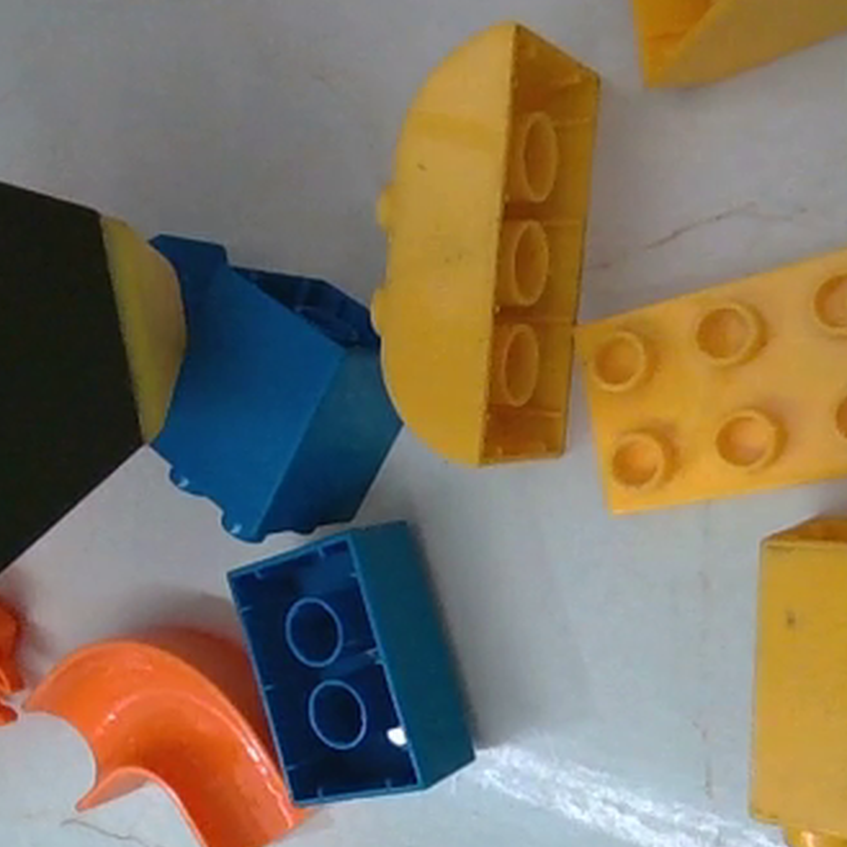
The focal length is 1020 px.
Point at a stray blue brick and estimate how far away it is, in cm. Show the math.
Pixel: (343, 626)
Endpoints: (264, 694), (447, 641)
Size in pixels = √((447 - 264)² + (694 - 641)²) = 191 px
True size ≈ 3.7 cm
Distance from the camera = focal length × true size / size in pixels = 1020 × 3.7 / 191 = 19.8 cm
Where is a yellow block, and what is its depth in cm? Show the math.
Pixel: (485, 202)
Endpoints: (458, 461), (501, 28)
Size in pixels = √((501 - 458)² + (461 - 28)²) = 435 px
True size ≈ 6.2 cm
Distance from the camera = focal length × true size / size in pixels = 1020 × 6.2 / 435 = 14.5 cm
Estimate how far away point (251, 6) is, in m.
0.207
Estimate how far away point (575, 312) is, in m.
0.171
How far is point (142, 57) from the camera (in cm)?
22.7
